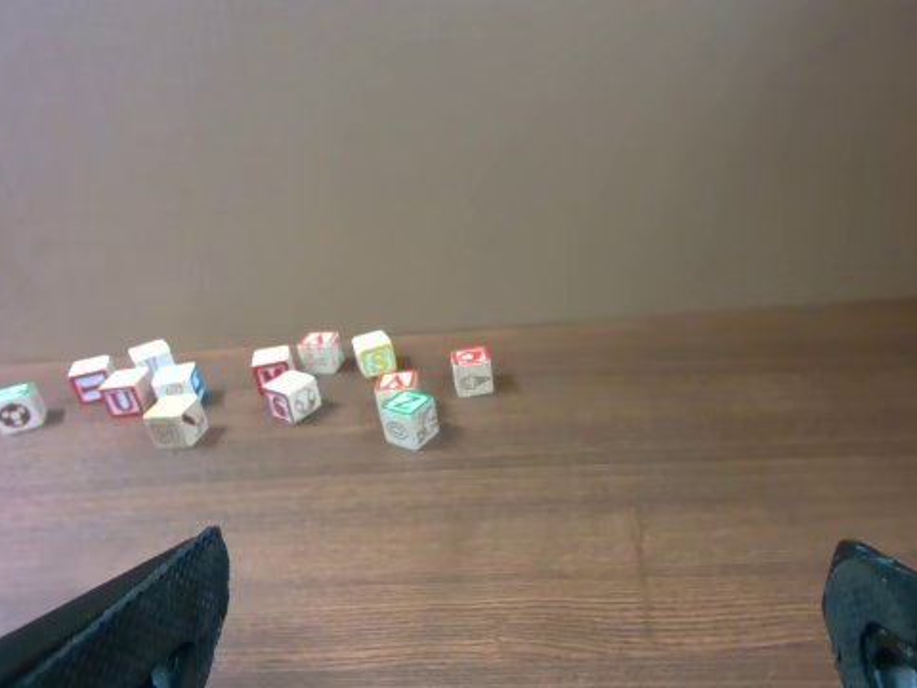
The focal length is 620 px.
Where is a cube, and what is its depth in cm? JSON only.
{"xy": [18, 404], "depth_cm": 51.1}
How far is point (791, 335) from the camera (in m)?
0.566
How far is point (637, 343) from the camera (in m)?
0.577
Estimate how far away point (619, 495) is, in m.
0.386
